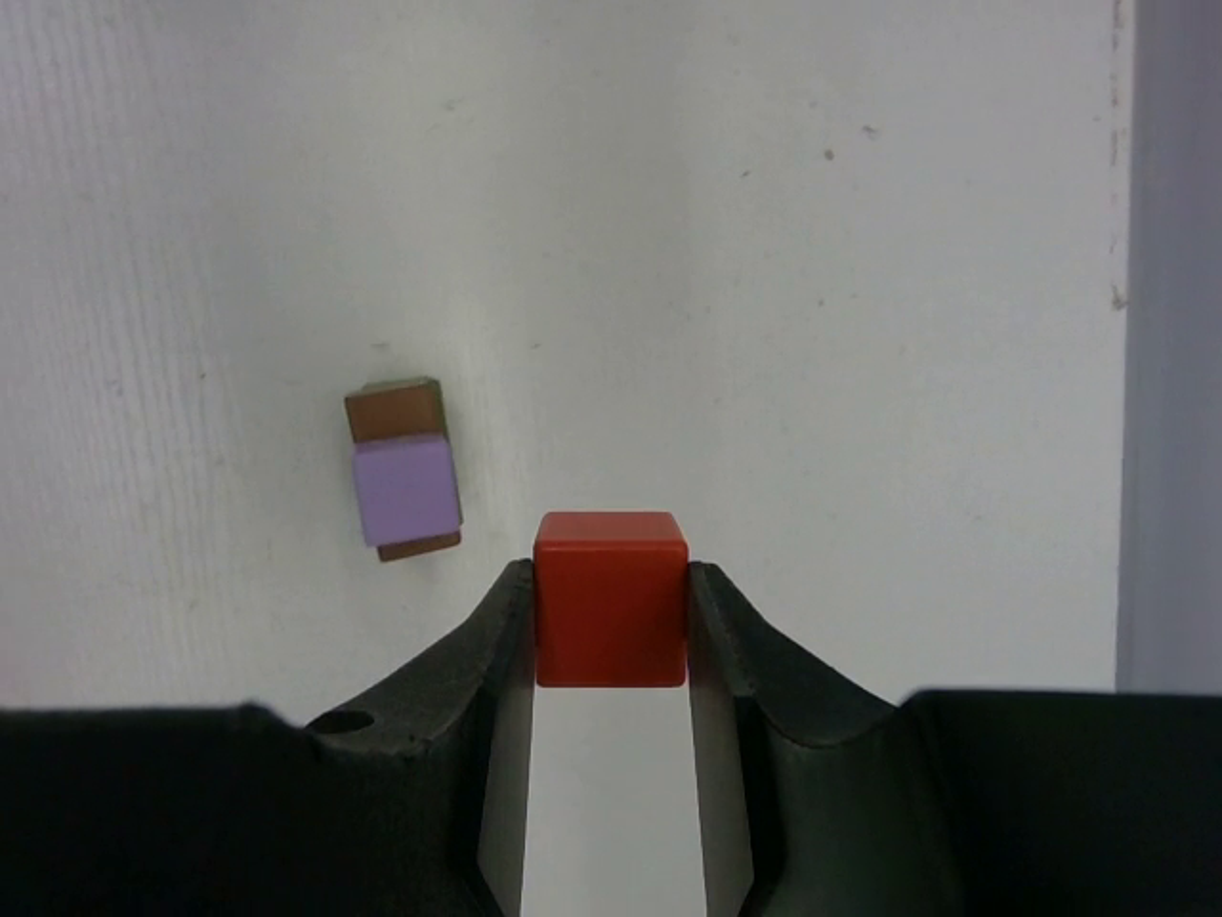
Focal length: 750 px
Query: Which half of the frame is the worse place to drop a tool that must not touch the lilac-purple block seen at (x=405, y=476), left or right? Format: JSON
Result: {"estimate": "left"}
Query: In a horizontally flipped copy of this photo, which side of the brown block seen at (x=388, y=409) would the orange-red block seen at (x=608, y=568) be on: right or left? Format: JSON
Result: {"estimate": "left"}
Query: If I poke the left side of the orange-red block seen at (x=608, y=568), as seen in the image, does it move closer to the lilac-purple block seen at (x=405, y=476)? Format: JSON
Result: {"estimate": "no"}
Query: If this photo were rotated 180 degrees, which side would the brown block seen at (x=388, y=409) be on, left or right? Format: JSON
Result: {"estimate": "right"}
